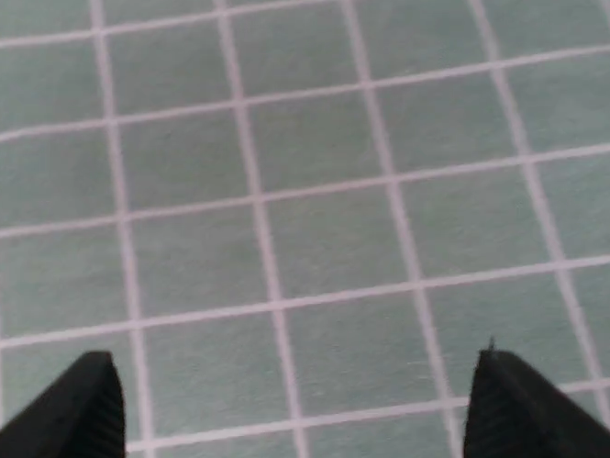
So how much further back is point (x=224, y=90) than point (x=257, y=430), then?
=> 40 millimeters.
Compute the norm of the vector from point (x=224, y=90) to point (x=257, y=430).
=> 122 millimeters.
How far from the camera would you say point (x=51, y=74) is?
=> 305 millimeters.
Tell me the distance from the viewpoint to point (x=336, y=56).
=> 306 millimeters.
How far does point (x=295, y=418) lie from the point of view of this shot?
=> 262 millimeters.
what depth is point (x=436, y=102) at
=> 299 millimeters.
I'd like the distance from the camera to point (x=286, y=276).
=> 278 millimeters.
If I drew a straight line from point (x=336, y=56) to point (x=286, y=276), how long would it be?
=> 87 millimeters.
